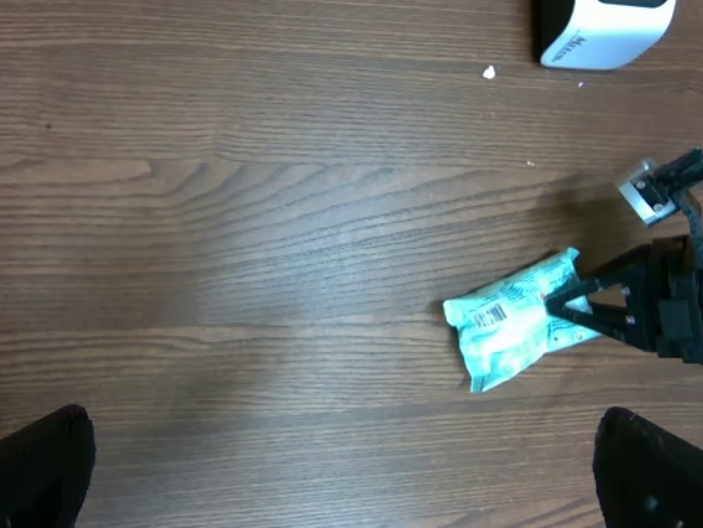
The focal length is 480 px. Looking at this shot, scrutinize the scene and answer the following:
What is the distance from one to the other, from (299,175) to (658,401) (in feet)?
1.236

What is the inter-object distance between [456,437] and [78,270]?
317mm

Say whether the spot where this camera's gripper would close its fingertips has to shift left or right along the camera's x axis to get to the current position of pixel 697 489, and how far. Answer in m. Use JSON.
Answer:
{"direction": "right", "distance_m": 0.051}

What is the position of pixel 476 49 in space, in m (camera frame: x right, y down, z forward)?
(0.107, -0.184, 0.409)

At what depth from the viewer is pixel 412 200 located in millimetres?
390

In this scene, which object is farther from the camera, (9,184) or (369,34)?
(369,34)

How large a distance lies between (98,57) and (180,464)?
30.3 centimetres

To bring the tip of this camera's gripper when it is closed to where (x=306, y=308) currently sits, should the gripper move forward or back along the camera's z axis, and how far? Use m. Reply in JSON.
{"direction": "forward", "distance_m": 0.271}

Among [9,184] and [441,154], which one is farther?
[441,154]

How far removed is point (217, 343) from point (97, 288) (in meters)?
0.094

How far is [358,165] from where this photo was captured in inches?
14.99

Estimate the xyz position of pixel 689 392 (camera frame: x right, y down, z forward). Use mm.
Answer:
(310, 118, 441)

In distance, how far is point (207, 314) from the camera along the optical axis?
35.0 cm

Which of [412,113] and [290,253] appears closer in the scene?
[290,253]

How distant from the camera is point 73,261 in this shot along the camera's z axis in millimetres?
331

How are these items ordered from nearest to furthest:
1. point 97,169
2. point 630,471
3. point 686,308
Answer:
point 630,471 < point 686,308 < point 97,169

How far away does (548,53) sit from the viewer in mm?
404

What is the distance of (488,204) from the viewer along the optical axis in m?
0.404

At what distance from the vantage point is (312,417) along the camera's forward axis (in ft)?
1.194

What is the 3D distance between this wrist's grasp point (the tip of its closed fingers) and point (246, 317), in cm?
27.2

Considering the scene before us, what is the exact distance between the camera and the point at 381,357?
0.378 metres

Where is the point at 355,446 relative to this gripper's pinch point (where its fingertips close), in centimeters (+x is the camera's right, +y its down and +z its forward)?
(0.6, 10.8, 27.5)

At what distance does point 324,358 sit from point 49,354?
0.643ft

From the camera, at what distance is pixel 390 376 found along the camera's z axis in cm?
37.9

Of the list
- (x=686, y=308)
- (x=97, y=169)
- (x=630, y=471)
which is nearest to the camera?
(x=630, y=471)

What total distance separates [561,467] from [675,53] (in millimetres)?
396

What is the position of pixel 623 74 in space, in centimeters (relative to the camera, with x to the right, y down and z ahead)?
(24.9, -17.4, 44.1)
